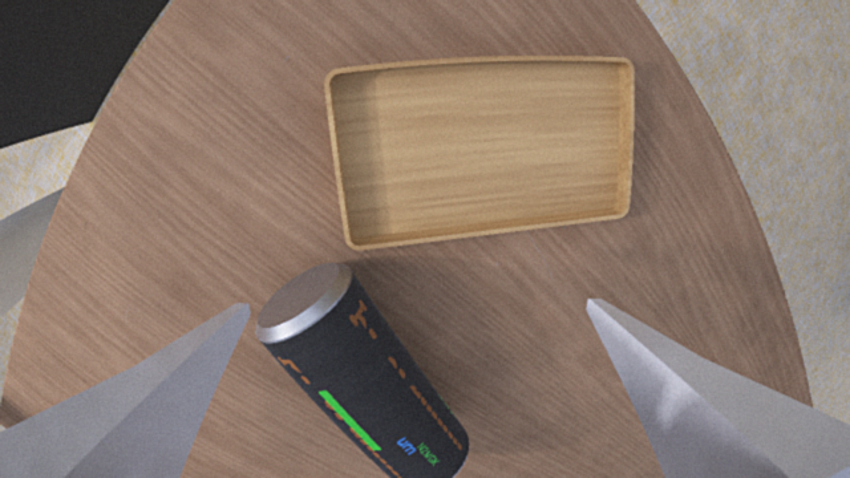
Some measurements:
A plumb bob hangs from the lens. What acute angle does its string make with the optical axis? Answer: 23°
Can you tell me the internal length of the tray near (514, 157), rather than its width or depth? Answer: 140 mm
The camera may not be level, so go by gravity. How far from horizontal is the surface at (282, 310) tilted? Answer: 90°
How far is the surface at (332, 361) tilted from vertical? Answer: 79°
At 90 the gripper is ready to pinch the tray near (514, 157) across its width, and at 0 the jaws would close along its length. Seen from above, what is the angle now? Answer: 4°
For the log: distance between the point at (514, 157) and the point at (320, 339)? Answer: 121 mm
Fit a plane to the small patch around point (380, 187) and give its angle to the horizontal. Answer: 0°
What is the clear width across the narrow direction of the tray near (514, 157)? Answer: 78 mm
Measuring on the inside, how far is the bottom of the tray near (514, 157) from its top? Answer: 11 mm
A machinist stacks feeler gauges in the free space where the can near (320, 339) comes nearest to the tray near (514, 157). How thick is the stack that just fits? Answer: 8 mm
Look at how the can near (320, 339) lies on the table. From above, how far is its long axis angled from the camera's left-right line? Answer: 62°
